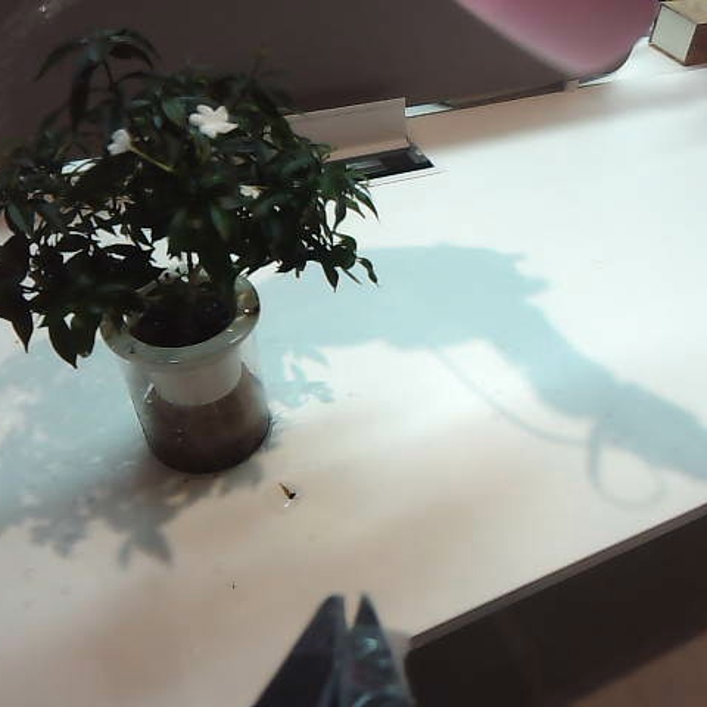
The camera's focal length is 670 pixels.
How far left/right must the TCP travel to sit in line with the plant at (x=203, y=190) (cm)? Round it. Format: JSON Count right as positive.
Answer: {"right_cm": -11}
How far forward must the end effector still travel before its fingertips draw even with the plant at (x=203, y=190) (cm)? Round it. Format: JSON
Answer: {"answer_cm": 29}
